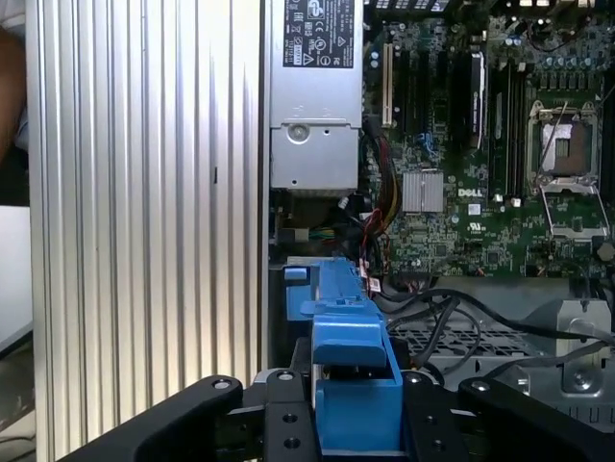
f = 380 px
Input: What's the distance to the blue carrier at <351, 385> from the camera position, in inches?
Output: Around 4.0 inches.
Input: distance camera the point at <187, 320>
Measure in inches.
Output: Around 17.2 inches.
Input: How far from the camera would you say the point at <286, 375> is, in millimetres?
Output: Around 114 millimetres.
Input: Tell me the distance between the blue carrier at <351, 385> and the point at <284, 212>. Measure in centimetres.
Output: Around 21.7 centimetres.
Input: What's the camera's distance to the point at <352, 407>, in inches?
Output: Around 4.0 inches.
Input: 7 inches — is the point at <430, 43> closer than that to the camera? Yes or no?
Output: No.
